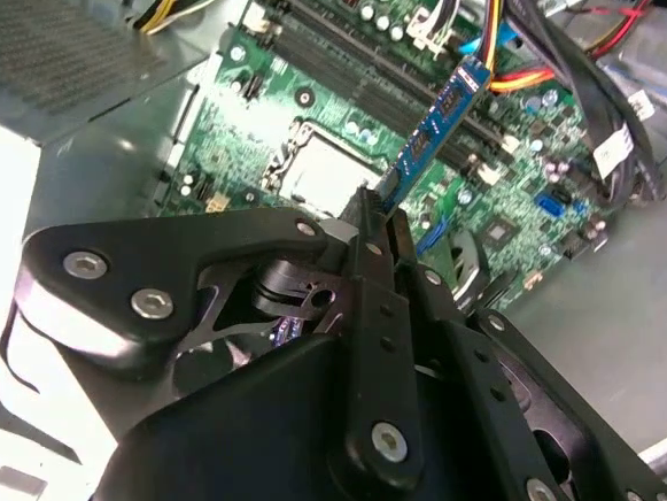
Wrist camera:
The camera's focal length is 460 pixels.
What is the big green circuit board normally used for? Connecting a computer's parts
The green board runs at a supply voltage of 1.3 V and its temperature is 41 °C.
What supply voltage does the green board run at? The green board runs at a supply voltage of 1.3 V.
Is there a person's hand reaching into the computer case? No, there is no person's hand in view.
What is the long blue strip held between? The black gripper's fingers
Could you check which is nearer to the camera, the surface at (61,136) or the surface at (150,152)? The surface at (61,136).
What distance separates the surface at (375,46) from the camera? 231mm.
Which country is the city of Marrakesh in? Morocco
